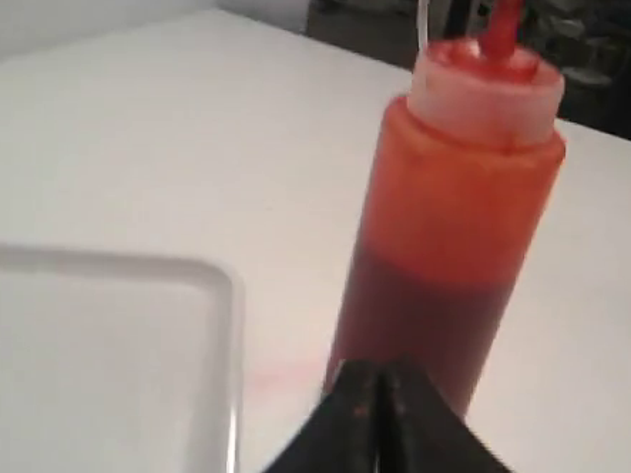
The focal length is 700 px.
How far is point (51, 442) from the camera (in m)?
0.275
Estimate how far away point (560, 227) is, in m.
0.528
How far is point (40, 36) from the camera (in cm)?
63.0
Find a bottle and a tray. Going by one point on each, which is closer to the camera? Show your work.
Bottle: at (470, 147), depth ~ 23.5 cm
Tray: at (81, 372), depth ~ 31.0 cm
Compare the depths: 23.5 < 31.0
Closer: bottle
